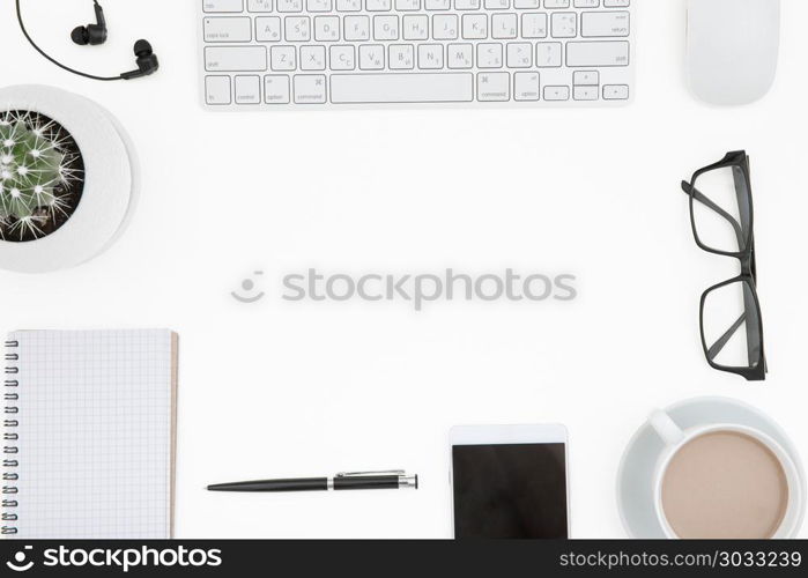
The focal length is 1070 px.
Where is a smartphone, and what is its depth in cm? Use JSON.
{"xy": [510, 481], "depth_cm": 68.2}
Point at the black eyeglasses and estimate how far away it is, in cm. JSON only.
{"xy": [738, 243], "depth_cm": 68.7}
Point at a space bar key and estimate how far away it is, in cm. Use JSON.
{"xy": [401, 88], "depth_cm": 68.2}
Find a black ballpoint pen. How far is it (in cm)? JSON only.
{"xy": [326, 483], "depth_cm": 68.4}
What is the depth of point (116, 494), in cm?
68.6
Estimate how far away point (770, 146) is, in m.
0.688
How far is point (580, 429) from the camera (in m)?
0.690
